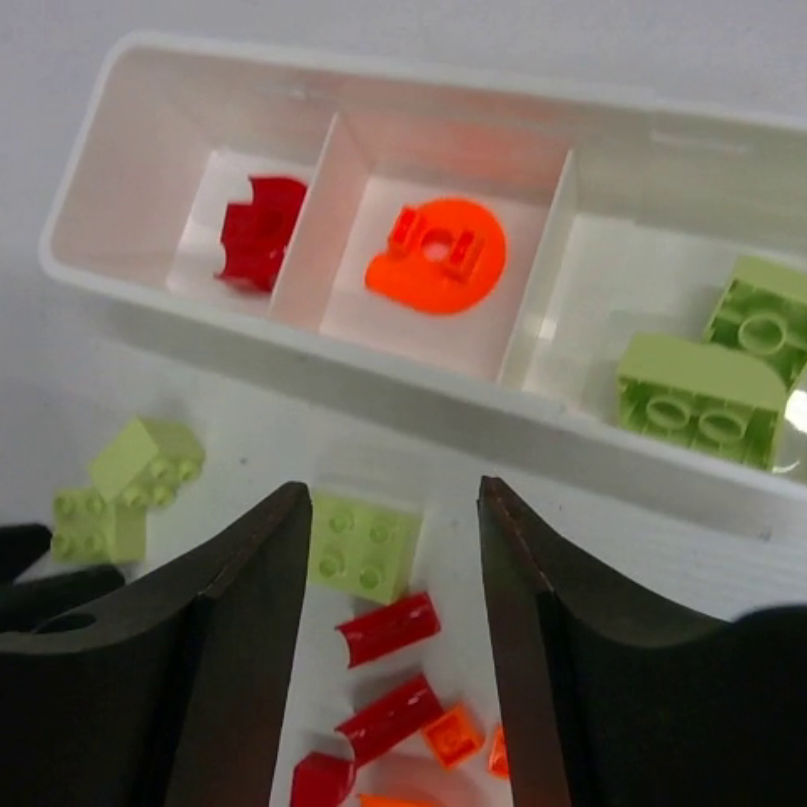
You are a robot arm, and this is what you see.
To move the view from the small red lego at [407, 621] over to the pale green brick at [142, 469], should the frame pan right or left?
left

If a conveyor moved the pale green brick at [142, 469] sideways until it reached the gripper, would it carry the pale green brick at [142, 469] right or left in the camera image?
right

